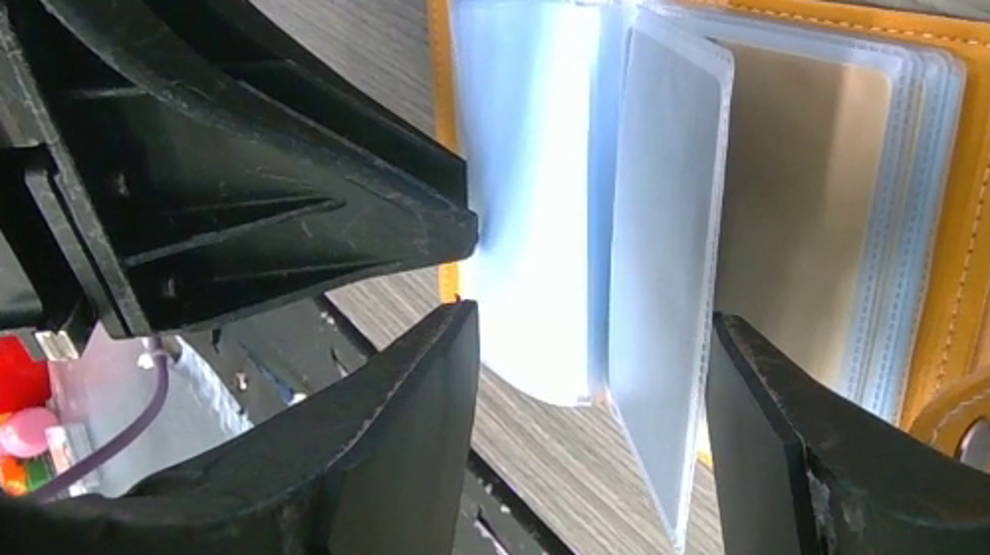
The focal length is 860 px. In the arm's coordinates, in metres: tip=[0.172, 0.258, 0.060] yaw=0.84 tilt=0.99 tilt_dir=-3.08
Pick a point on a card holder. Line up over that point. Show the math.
Card holder: at (844, 181)
Spot straight below the gripper: (660, 300)
Gap right in the image: about 0.026 m
Gap up in the image: about 0.025 m
Image right, in the arm's axes = (cos(yaw), sin(yaw)) = (cos(0.84), sin(0.84)) = (0.667, 0.745)
Image up, in the arm's axes = (-sin(yaw), cos(yaw)) = (-0.745, 0.667)
Move = gap right * image right + gap up * image up = 0.026 * (0.667, 0.745) + 0.025 * (-0.745, 0.667) = (-0.001, 0.036) m
Target = tip + move = (0.172, 0.258) + (-0.001, 0.036) = (0.171, 0.294) m
Distance to move = sqrt((-0.001)^2 + 0.036^2) = 0.036 m
Lined up before the move (within 0.02 m)? 0.036 >= 0.02, so no
